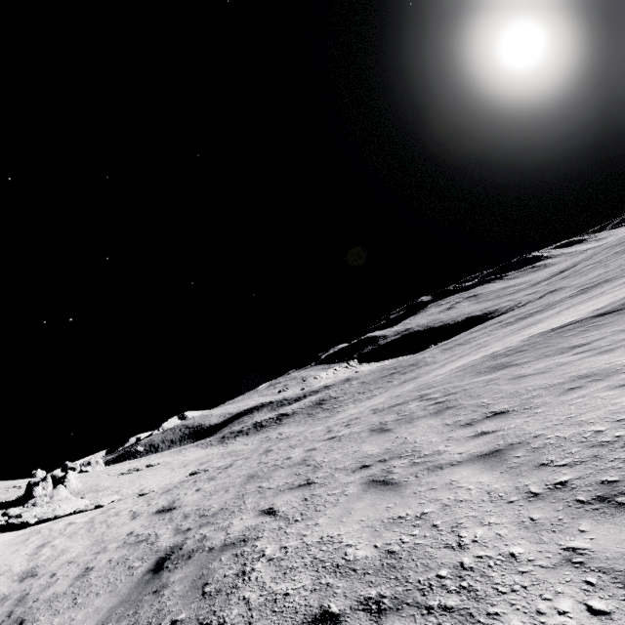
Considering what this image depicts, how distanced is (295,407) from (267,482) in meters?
62.0

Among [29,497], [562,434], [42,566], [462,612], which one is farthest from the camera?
[29,497]

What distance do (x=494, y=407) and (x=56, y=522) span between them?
16.0 m

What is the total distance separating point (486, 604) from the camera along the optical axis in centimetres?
187

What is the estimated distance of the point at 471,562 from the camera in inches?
89.7

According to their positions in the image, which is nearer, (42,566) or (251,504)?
(251,504)

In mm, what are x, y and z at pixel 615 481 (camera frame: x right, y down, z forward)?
(2388, 1334, 2461)

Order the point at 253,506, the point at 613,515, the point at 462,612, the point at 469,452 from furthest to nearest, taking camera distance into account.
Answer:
1. the point at 253,506
2. the point at 469,452
3. the point at 613,515
4. the point at 462,612

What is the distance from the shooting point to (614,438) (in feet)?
10.1

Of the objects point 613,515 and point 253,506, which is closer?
point 613,515

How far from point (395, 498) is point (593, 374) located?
16.0ft

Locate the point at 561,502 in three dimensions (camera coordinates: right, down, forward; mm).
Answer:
(2029, 1550, 2551)

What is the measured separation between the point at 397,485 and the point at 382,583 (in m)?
2.19

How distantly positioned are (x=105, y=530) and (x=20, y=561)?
196cm

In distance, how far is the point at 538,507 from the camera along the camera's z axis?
263cm

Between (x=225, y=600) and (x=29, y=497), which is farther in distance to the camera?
(x=29, y=497)

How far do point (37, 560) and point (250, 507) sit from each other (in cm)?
674

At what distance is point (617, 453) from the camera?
281 cm

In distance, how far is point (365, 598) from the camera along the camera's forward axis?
92.3 inches

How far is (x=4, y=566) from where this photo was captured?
8281 millimetres

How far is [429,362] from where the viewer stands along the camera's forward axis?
53031 millimetres

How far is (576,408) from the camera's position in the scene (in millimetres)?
4469

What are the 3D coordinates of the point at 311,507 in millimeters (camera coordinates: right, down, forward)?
(-24, 3159, 5066)
